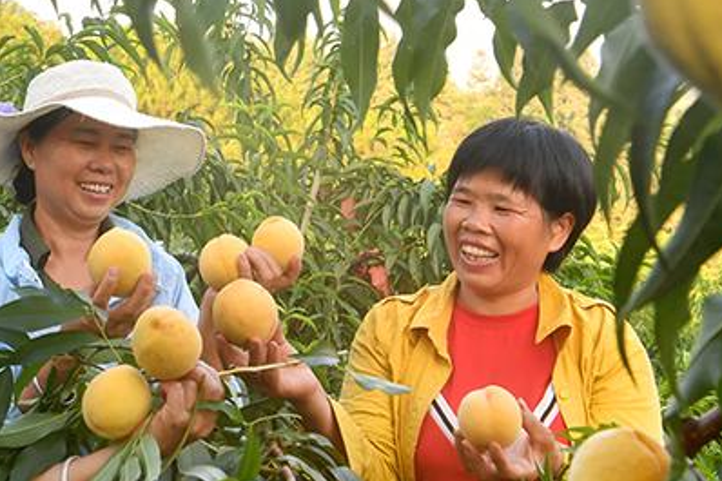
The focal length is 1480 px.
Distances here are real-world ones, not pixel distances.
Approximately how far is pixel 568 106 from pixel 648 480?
572 cm

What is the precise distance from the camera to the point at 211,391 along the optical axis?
1.45m

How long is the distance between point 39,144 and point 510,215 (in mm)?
743

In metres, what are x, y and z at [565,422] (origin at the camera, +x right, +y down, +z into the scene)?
(0.28, 0.25, 2.14)

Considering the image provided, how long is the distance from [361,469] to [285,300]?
172cm

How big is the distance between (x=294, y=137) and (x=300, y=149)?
308 mm

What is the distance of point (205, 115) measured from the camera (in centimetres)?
416

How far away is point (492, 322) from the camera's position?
7.46ft

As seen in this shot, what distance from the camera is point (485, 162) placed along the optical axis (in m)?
2.21

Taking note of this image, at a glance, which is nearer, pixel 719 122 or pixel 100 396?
pixel 719 122

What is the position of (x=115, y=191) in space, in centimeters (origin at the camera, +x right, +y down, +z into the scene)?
(-39, -8, 230)

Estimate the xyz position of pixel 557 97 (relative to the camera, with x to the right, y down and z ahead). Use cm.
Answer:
(81, -60, 623)

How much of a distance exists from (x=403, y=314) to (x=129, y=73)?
1.86m

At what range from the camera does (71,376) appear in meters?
1.56

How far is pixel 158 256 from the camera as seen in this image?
2.17m

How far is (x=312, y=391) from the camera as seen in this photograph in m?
1.79

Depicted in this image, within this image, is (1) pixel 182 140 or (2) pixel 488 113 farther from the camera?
(2) pixel 488 113

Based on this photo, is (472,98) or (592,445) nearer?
(592,445)

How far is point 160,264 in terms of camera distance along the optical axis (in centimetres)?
214

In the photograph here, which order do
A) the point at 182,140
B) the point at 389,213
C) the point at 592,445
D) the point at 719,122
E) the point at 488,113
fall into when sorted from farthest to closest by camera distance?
the point at 488,113 → the point at 389,213 → the point at 182,140 → the point at 592,445 → the point at 719,122

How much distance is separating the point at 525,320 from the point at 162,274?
556mm

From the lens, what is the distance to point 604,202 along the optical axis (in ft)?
2.60

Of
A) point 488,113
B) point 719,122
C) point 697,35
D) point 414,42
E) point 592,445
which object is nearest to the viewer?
point 697,35
